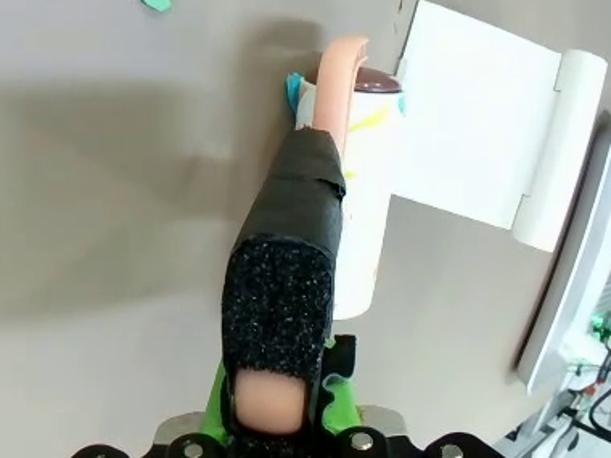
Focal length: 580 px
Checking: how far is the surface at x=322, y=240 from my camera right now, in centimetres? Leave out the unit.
10.1

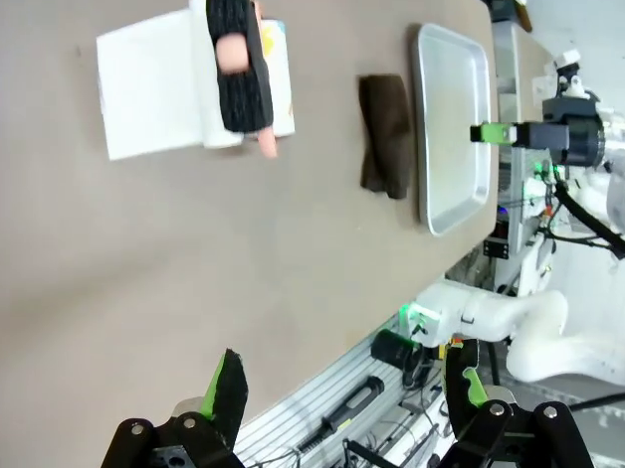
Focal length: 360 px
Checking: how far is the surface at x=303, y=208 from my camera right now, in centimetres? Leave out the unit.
40.5

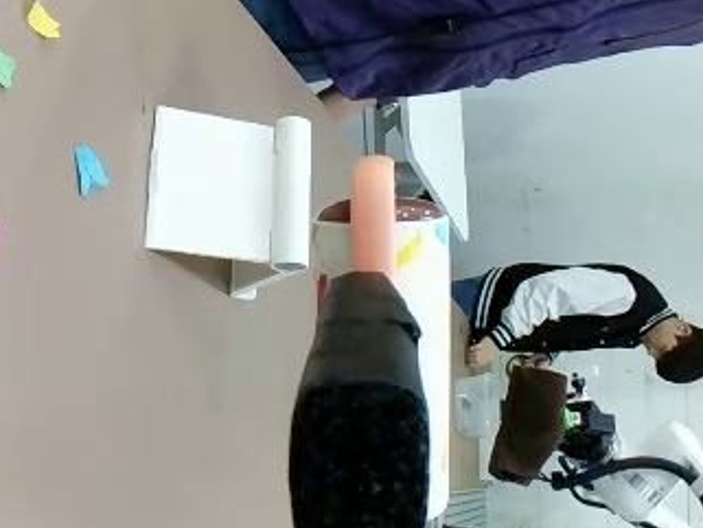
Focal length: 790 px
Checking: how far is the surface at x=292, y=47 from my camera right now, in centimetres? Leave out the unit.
94.4

